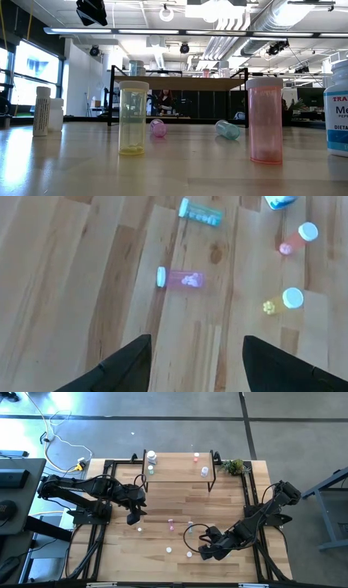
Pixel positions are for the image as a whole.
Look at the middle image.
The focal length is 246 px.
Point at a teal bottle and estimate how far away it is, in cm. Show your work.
Position in the image: (200, 212)
Opposite edges: (180, 206), (221, 220)
Size in pixels = sqrt((221 - 180)^2 + (220 - 206)^2) = 43 px
Physical size ≈ 6.7 cm
Distance = focal length * physical size / size in pixels = 246 * 6.7 / 43 = 38.3 cm
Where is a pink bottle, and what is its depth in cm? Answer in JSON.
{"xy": [179, 280], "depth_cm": 35.5}
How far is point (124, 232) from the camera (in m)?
0.357
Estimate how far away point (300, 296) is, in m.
0.318
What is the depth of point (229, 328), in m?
0.355
